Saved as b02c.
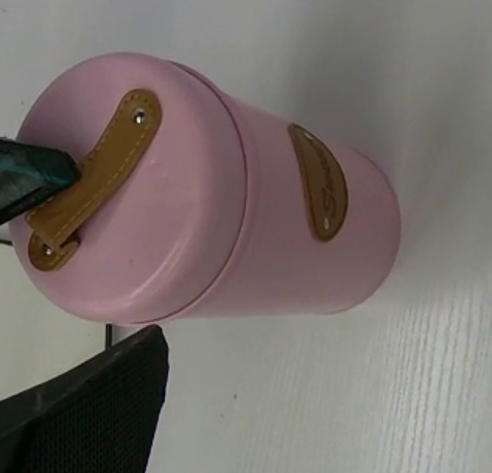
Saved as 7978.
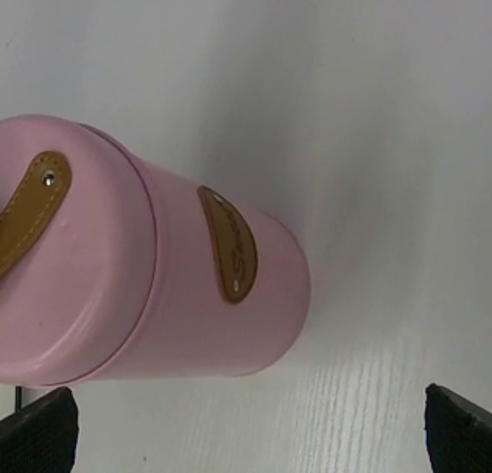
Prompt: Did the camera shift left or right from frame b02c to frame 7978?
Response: right

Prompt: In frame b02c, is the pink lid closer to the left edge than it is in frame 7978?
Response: no

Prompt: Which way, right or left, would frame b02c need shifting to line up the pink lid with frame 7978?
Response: left

